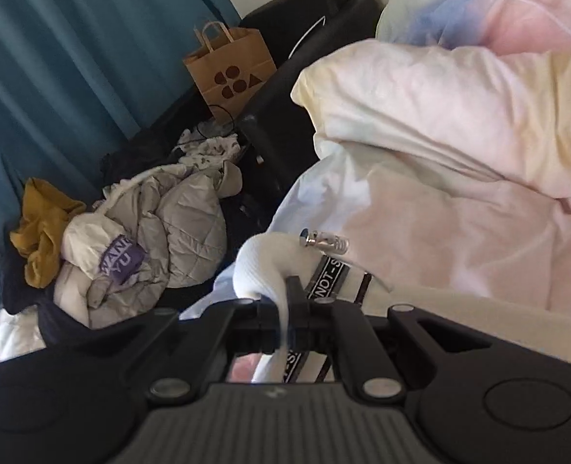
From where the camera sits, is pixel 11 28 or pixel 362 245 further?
pixel 11 28

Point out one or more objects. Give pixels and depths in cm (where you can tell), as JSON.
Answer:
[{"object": "brown paper bag", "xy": [230, 66], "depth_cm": 119.5}, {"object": "black-and-white lettered strap", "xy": [323, 280]}, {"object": "puffy pastel duvet", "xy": [491, 129], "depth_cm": 31.3}, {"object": "small metal fitting", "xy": [323, 242]}]

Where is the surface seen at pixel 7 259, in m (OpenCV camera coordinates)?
(-0.801, 0.101, 0.826)

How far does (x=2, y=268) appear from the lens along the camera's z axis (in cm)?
81.4

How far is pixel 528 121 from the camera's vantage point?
27.8 centimetres

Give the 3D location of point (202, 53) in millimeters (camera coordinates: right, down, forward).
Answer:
(-309, -660, 1219)

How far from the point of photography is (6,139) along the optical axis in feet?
3.061

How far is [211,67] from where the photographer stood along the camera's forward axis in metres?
1.185

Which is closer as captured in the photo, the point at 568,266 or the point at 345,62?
the point at 568,266

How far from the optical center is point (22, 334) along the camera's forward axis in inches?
29.45

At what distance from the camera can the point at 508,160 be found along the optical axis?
0.309 metres

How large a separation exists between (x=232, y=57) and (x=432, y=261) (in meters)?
1.137

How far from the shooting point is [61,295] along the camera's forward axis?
0.752m

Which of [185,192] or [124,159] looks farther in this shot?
[124,159]

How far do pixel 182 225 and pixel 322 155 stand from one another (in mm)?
474

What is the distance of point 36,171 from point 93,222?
1.652 ft

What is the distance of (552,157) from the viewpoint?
26.6 cm

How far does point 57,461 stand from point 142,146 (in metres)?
1.234
